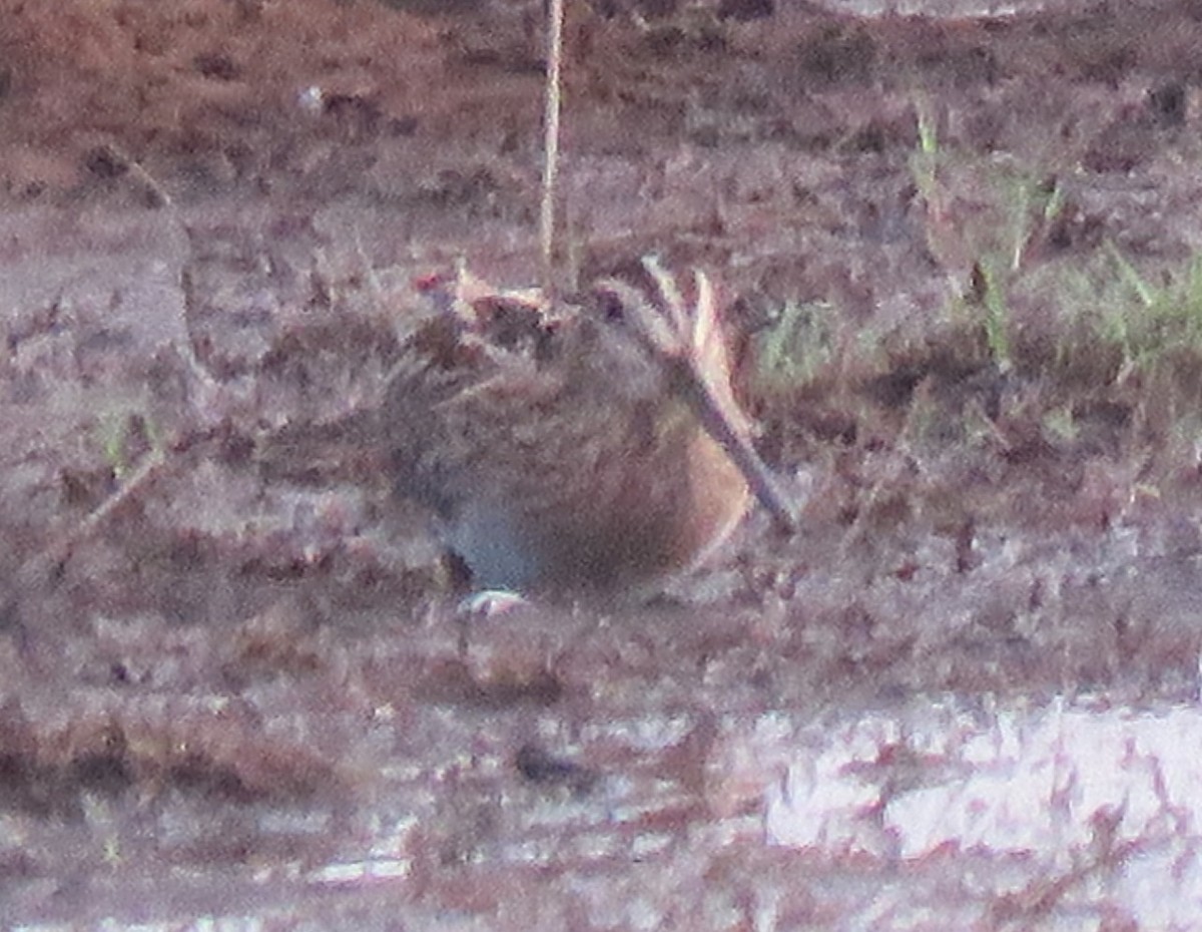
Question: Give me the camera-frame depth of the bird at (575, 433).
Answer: 92.8 centimetres

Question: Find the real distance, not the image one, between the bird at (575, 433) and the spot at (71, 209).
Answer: 18.0 centimetres

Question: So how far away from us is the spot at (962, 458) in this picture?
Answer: 97.4 centimetres

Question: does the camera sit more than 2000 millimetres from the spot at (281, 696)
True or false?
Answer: False

